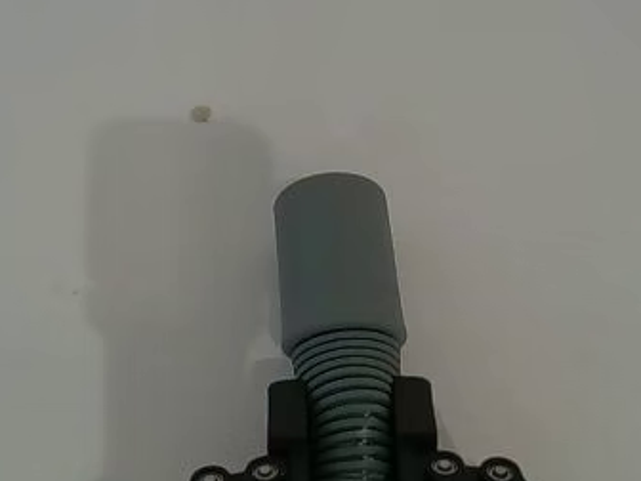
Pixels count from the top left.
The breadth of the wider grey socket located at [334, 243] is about 2.8 cm.
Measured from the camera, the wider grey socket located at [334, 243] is 17.0 cm away.
